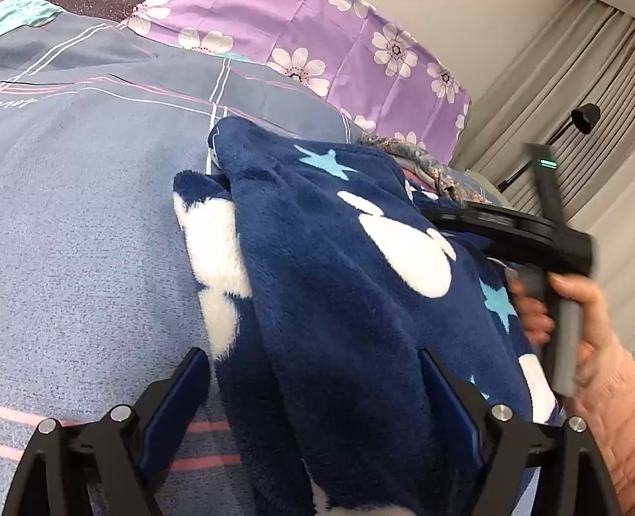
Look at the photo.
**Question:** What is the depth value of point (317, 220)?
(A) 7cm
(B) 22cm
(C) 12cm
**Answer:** C

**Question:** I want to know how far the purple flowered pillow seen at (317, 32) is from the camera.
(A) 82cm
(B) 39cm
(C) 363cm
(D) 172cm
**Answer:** A

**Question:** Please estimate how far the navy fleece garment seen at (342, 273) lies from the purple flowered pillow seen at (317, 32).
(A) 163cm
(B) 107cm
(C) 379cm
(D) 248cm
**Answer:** B

